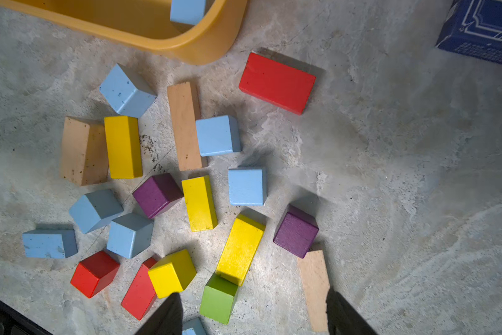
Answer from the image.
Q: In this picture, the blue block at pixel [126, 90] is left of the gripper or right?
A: left
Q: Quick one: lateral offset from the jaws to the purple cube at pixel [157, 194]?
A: 3.4 in to the left
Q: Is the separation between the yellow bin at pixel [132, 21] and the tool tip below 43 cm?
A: yes
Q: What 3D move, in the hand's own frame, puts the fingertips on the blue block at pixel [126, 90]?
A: 4.4 in to the left, 2.9 in up, 5.5 in forward
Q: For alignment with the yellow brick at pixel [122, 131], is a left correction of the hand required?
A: yes
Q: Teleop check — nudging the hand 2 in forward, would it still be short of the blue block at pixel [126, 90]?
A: yes
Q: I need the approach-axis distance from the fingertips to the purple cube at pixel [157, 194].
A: 4.3 in
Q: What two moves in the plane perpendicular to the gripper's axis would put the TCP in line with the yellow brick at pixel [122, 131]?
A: 5.1 in to the left, 1.4 in up
